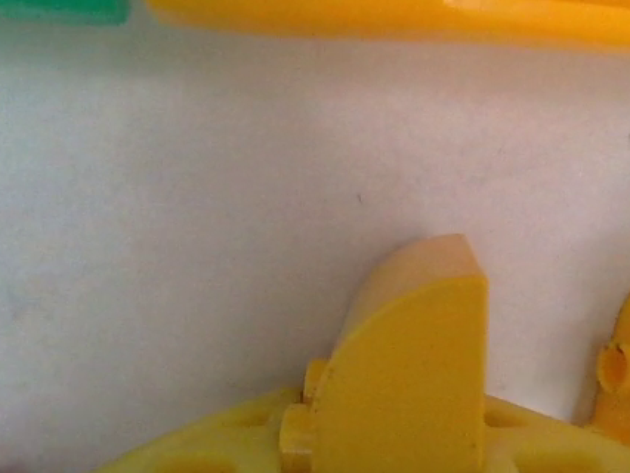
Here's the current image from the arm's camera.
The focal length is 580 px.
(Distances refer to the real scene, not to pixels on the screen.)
Between point 12,108 and point 380,181, the distance is 2.2 in.
Measured from the camera, point 161,269 is 3.7 in away.
Measured from the camera, point 586,185 is 4.0 in away.
From the lens, point 380,181 is about 3.8 in away.
Point 124,129 lies at roughly 3.5 in from the camera.
The camera sees point 43,460 at a depth of 3.8 in.
